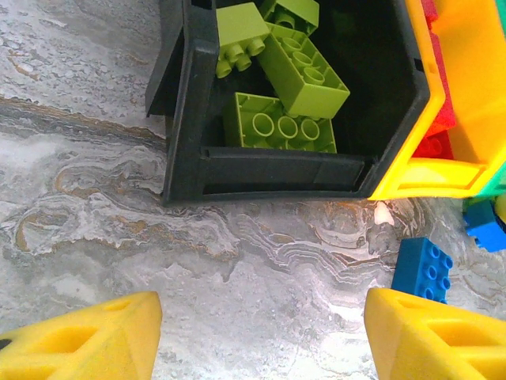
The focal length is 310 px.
<question>Sorting the image centre and the yellow-orange container at column 468, row 28 by x descending, which comes first, the object or the centre?</question>
<answer>the object</answer>
<question>To back away from the blue lego at column 422, row 268, should the gripper move toward the right or left side of the image?</question>
<answer>left</answer>
